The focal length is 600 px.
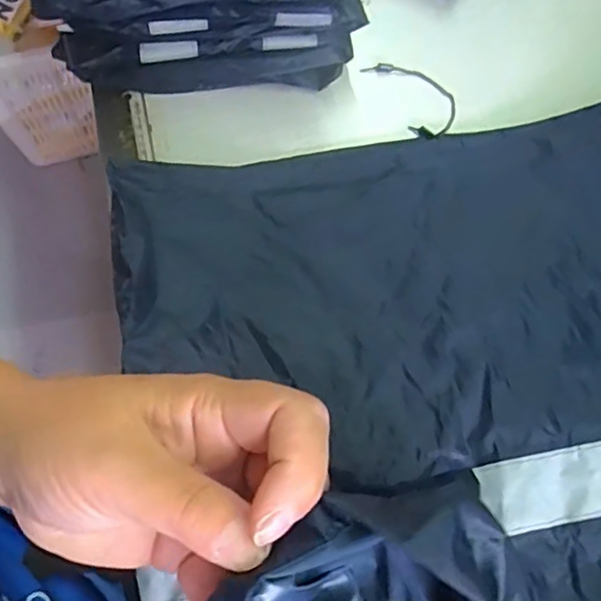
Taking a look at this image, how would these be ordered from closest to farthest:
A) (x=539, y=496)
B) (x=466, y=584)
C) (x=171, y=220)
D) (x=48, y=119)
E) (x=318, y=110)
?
(x=466, y=584)
(x=539, y=496)
(x=171, y=220)
(x=318, y=110)
(x=48, y=119)

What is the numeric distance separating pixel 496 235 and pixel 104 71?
0.378 metres

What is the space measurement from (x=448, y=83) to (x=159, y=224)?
32.5cm

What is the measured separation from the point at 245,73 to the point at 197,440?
1.508 feet

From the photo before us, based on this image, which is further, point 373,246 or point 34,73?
point 34,73

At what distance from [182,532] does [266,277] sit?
335 mm

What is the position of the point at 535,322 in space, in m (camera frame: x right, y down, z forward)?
(0.192, 0.018, 0.493)

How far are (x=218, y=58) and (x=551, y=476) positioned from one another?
45.3cm

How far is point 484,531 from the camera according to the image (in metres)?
0.188

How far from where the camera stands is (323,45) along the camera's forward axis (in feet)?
1.879

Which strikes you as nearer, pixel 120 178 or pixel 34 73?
pixel 120 178

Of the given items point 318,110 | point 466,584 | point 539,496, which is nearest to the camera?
point 466,584

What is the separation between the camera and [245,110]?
0.579m

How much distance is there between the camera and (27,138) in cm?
143.3

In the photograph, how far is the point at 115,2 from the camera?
496 mm

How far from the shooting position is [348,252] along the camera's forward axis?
0.517 m

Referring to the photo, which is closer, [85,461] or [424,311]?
[85,461]

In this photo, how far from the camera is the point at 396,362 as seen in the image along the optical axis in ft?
1.583

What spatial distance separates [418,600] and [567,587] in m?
0.278

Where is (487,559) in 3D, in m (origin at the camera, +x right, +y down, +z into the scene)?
(0.058, 0.080, 0.188)

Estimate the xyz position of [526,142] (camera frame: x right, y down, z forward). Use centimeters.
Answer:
(20.8, -14.5, 55.7)

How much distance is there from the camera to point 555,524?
17.12 inches

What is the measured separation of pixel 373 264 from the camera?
51.4cm
